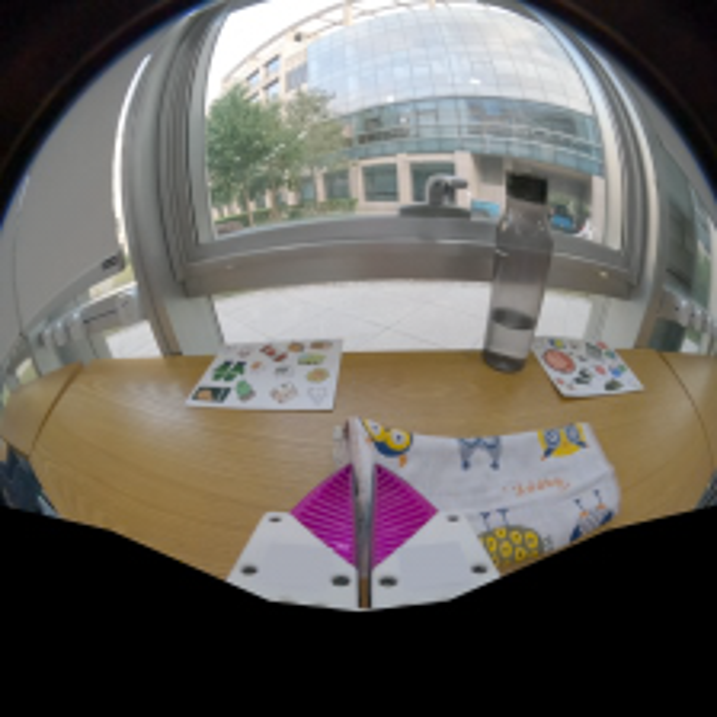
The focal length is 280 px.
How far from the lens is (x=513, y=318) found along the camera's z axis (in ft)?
0.891

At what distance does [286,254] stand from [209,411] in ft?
0.807

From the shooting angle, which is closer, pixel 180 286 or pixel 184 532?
pixel 184 532

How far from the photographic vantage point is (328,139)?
330mm

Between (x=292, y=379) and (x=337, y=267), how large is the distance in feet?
0.588

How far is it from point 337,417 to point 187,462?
16.5cm

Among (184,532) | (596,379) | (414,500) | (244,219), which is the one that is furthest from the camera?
(244,219)

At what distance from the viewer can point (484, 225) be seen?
35.5cm

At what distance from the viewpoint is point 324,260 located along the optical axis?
1.290 feet

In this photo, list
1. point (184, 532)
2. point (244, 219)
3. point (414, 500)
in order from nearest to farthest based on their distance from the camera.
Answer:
point (414, 500) → point (184, 532) → point (244, 219)

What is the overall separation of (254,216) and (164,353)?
0.294 metres

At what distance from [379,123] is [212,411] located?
1.513ft

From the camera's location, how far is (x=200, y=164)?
0.345 meters

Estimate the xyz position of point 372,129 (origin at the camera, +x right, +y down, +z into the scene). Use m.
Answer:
(0.021, -0.345, 0.317)

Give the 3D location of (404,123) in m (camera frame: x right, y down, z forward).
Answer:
(0.069, -0.355, 0.305)

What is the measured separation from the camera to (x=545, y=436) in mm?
187

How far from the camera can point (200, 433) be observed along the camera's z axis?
261 millimetres

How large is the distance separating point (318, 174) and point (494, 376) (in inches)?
15.11

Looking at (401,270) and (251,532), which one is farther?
(401,270)

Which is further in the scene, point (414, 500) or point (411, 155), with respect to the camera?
point (411, 155)

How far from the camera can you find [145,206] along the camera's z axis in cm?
31.1

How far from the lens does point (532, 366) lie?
31.5cm

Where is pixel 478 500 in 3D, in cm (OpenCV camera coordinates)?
(8.4, 10.1, 16.6)
